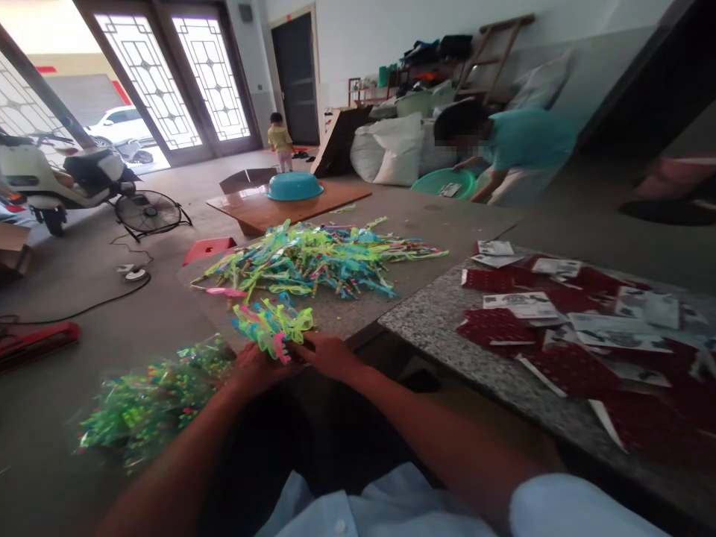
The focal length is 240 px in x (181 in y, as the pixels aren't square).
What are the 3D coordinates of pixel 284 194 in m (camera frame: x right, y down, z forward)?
(-0.391, -0.527, 1.218)

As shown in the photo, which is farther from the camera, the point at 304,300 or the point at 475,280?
the point at 475,280

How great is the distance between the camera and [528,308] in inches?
23.99

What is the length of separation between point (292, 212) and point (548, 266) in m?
0.946

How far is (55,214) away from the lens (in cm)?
166.9

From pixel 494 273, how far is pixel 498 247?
15.4 centimetres

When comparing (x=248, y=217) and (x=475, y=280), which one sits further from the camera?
(x=248, y=217)

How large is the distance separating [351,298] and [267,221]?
683mm

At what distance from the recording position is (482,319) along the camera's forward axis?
1.959 feet

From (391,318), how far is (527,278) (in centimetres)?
40.5

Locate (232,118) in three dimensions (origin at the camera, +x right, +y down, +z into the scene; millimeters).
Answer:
(-2404, -3859, 4224)

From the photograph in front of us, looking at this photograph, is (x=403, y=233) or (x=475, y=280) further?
(x=403, y=233)

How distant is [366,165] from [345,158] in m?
0.350

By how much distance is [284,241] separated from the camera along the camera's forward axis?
0.719 metres

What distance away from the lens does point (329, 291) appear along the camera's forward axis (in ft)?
2.130

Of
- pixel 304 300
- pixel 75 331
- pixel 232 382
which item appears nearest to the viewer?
pixel 232 382

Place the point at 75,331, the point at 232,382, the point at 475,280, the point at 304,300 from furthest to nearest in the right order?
the point at 75,331, the point at 475,280, the point at 304,300, the point at 232,382

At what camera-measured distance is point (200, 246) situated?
1147 mm

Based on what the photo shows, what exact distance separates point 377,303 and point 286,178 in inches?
41.76

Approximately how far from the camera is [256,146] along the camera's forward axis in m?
4.928

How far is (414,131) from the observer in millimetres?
2357

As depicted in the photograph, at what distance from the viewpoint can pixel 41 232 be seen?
5.550 ft

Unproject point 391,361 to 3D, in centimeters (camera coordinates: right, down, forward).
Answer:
(12.6, 49.7, 99.7)
